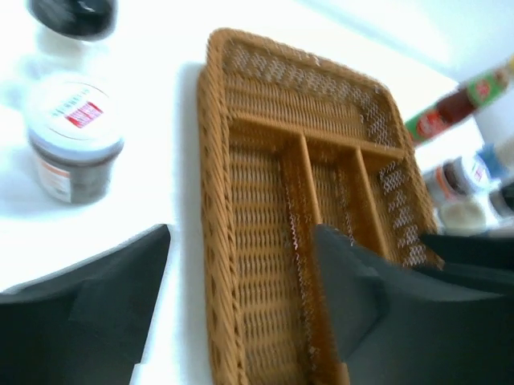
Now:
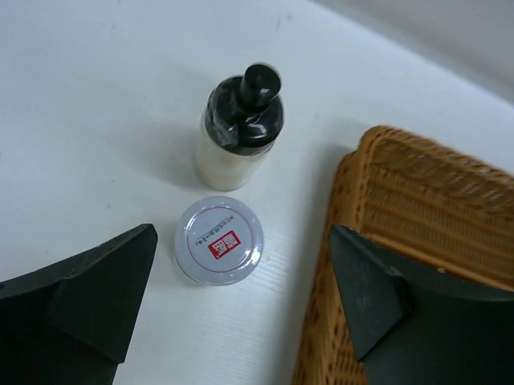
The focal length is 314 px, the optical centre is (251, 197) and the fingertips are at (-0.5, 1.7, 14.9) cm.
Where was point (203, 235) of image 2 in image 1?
[58, 108]
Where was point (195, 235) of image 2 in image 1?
[49, 109]
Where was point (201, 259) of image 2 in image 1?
[61, 129]
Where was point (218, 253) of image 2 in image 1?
[80, 122]
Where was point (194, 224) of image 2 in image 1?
[46, 100]
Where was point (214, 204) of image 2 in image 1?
[65, 80]
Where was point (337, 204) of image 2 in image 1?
[204, 106]
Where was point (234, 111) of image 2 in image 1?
out of view
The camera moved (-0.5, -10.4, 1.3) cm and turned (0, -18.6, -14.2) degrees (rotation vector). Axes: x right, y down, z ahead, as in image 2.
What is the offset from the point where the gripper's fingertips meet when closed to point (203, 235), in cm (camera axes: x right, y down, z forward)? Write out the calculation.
Match in image 1: (58, 108)
Lens distortion: small
With the camera's turn undone = (58, 108) rotated by (0, 18.6, 14.2) degrees = (201, 91)
Disparity in y = 91 - 235 = -144 px
Pixels from centre = 91 - 197 = -106 px
Depth = (focal length * move down - pixels from centre * move ahead) / disparity = (314 * (-10.4) - (-106) * 1.3) / (-144) = (-3265.6 - (-137.8)) / (-144) = -3127.8 / (-144) = 21.7 cm
Right of the camera = (x - centre x) * depth / focal length = (203 - 251) * 21.7 / 314 = -3.3 cm
Down from the camera = (y - centre y) * depth / focal length = (235 - 197) * 21.7 / 314 = 2.6 cm
Offset = (right, down, depth) - fingertips = (-3.3, 2.6, 21.7) - (-0.5, 1.7, 14.9) = (-2.8, 0.9, 6.8) cm
Between the fingers? no
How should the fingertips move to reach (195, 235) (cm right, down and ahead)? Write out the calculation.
Match in image 1: (49, 109)
Lens distortion: small
With the camera's turn undone = (49, 109) rotated by (0, 18.6, 14.2) degrees = (194, 90)
Disparity in y = 90 - 235 = -145 px
Pixels from centre = 90 - 197 = -107 px
Depth = (focal length * move down - pixels from centre * move ahead) / disparity = (314 * (-10.4) - (-107) * 1.3) / (-145) = (-3265.6 - (-139.1)) / (-145) = -3126.5 / (-145) = 21.6 cm
Right of the camera = (x - centre x) * depth / focal length = (195 - 251) * 21.6 / 314 = -3.9 cm
Down from the camera = (y - centre y) * depth / focal length = (235 - 197) * 21.6 / 314 = 2.6 cm
Offset = (right, down, depth) - fingertips = (-3.9, 2.6, 21.6) - (-0.5, 1.7, 14.9) = (-3.4, 0.9, 6.7) cm
Between the fingers? no
